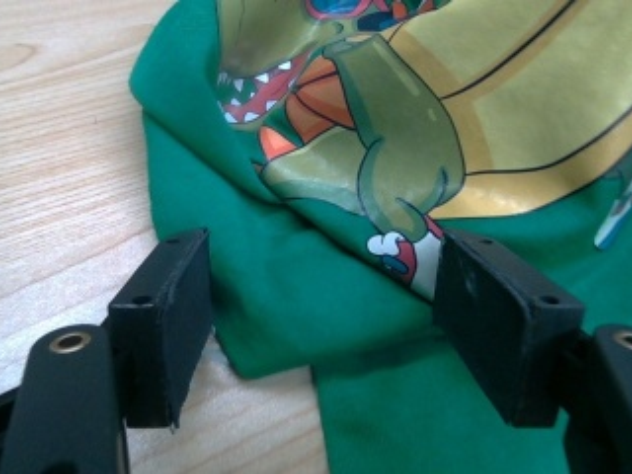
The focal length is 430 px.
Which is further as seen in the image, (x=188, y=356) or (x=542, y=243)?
(x=542, y=243)

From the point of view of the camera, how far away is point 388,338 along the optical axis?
0.307ft

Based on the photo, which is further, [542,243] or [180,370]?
[542,243]

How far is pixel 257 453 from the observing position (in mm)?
93

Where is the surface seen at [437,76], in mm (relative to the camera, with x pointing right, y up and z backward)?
(30, 40, -109)

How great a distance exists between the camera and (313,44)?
0.520 feet

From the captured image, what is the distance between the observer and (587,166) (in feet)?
0.352

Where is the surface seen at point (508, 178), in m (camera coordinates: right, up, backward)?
(0.042, 0.013, -0.098)

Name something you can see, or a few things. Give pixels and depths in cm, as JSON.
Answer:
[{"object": "green shirt", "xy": [417, 178], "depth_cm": 10.1}]

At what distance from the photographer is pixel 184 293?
75 millimetres

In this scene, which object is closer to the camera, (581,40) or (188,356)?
(188,356)

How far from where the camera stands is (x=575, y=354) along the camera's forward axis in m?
0.068

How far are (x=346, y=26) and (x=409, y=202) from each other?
9.9 centimetres

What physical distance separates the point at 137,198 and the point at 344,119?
0.065 metres

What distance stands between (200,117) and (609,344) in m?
0.093

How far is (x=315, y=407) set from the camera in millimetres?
102

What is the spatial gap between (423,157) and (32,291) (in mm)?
106

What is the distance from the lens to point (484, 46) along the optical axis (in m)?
0.105
